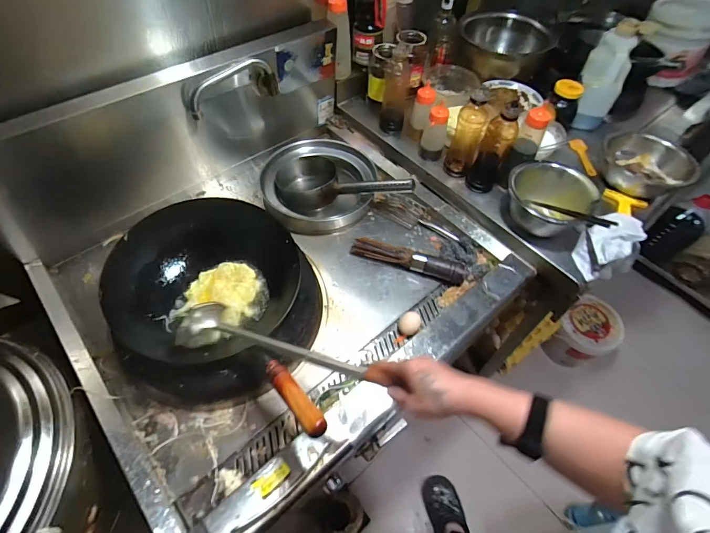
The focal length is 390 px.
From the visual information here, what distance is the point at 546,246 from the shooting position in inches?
33.86

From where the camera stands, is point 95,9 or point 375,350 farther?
point 95,9

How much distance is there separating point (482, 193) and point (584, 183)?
0.711ft

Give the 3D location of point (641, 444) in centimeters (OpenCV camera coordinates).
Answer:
(25.7, 15.9, 34.6)

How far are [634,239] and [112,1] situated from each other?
146.3 centimetres

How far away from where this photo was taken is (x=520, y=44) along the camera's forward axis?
115.4 centimetres

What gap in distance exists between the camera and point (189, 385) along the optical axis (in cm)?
68.3

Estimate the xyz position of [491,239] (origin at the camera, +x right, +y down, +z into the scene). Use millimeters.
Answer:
(328, -65, 926)

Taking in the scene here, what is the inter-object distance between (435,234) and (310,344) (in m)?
0.42

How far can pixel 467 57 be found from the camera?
114.3 cm

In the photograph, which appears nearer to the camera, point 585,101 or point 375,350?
point 375,350

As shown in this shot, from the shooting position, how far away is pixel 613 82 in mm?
943

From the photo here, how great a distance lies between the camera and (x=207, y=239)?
86.2 centimetres

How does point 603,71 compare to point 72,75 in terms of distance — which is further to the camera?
point 72,75

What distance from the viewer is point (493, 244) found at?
92.6 centimetres

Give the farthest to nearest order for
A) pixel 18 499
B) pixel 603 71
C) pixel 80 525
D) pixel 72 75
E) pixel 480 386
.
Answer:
pixel 72 75, pixel 603 71, pixel 80 525, pixel 18 499, pixel 480 386

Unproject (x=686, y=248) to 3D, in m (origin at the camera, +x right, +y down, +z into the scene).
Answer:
(1.305, -0.069, 1.518)

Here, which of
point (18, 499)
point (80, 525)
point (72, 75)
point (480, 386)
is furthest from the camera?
point (72, 75)

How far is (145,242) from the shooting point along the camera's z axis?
796 millimetres

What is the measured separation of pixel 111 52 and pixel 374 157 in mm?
807

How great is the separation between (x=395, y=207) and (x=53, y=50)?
3.300 feet

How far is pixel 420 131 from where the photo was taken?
1.01 m

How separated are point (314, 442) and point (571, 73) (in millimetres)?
1226
